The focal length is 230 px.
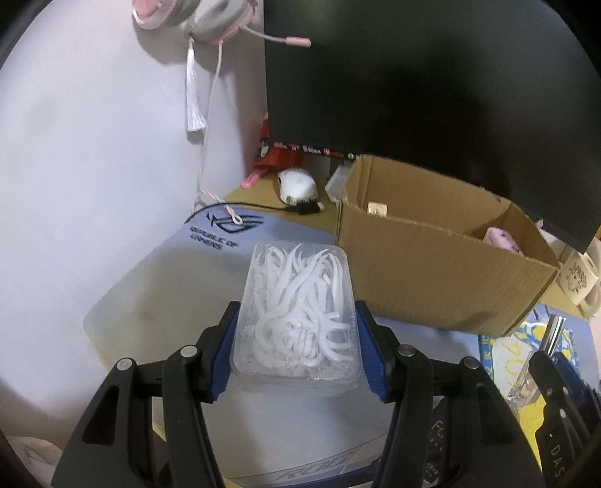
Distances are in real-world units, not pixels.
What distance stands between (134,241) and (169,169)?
0.386ft

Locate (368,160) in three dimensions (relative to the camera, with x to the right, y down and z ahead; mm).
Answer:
(87, -106, 261)

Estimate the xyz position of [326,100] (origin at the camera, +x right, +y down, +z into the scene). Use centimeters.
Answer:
(3.6, -18.4, 24.8)

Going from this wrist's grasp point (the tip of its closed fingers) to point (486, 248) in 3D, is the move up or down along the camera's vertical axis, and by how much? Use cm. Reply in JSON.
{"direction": "up", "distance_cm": 3.4}

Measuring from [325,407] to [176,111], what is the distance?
0.40m

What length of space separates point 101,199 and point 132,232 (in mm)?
70

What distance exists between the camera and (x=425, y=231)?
0.440ft

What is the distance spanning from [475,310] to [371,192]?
0.19 metres

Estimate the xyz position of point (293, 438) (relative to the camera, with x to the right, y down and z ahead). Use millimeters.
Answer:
(-2, 137, 124)

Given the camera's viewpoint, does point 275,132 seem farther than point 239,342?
Yes

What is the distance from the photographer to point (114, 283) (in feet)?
0.80

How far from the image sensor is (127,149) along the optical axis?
8.69 inches

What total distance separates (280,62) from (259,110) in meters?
0.23

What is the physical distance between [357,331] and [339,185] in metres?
0.29

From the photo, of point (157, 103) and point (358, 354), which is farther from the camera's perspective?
point (157, 103)

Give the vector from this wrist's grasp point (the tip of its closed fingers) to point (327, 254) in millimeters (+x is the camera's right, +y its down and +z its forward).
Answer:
(18, -30, 4)

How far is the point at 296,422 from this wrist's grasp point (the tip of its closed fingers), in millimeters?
94

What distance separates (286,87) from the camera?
9.97 inches

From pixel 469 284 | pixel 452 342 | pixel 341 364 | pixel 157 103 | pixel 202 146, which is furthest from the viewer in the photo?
pixel 202 146

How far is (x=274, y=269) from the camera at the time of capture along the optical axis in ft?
0.41

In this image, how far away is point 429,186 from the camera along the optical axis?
0.25m

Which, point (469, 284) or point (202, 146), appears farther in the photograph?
point (202, 146)

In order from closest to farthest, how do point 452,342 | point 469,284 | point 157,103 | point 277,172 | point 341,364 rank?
point 341,364 → point 469,284 → point 452,342 → point 157,103 → point 277,172

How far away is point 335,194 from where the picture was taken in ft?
1.18

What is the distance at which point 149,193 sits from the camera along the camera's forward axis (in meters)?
0.28

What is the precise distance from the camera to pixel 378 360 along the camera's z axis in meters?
0.07

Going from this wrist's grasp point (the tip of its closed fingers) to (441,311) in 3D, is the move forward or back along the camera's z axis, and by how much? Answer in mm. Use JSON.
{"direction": "forward", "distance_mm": 38}
